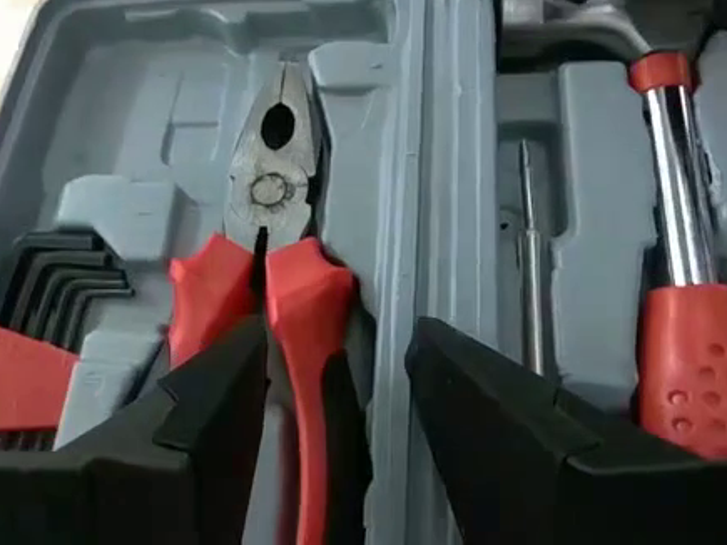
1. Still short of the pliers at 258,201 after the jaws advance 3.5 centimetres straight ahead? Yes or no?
no
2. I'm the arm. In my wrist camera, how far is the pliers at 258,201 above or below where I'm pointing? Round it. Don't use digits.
up by two centimetres
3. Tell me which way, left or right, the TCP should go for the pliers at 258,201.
left
